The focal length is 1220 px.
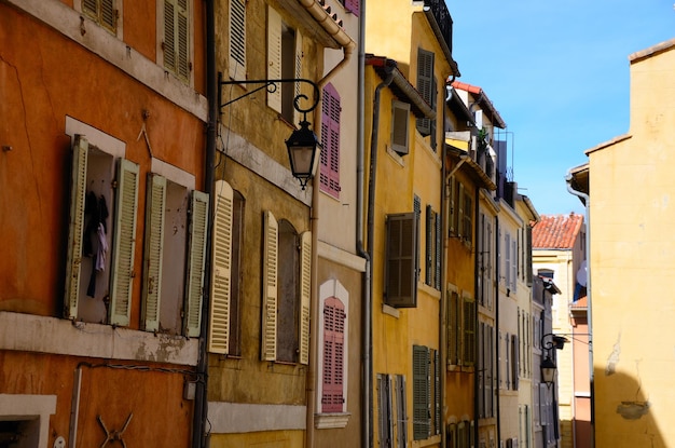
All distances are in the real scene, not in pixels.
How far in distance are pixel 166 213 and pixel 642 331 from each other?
38.8 feet

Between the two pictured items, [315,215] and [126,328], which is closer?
[126,328]

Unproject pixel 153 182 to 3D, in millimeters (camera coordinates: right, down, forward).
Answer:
(-1506, -336, 9977)

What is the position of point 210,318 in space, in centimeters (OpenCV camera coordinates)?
(-116, 87, 1118)

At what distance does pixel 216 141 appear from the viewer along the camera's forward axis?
11.4 metres

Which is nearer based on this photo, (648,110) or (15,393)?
(15,393)

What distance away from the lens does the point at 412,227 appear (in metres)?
18.9

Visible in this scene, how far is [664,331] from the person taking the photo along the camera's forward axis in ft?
66.5

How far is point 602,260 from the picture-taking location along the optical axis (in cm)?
2075

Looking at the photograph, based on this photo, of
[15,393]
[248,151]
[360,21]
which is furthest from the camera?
[360,21]

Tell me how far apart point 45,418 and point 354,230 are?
372 inches

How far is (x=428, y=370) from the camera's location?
21.7m

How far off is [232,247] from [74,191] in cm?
377

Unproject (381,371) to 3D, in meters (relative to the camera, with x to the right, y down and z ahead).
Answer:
(0.65, 2.22, 18.27)

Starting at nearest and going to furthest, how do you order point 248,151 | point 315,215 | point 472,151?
point 248,151, point 315,215, point 472,151

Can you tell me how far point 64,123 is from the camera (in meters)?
8.54

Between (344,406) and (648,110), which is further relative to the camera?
(648,110)

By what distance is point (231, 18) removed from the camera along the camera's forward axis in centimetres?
1206

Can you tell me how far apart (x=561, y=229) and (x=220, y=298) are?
148 feet

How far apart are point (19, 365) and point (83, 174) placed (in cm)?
148

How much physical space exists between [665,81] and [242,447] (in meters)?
11.6

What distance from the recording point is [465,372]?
2641 cm

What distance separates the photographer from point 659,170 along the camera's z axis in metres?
20.6
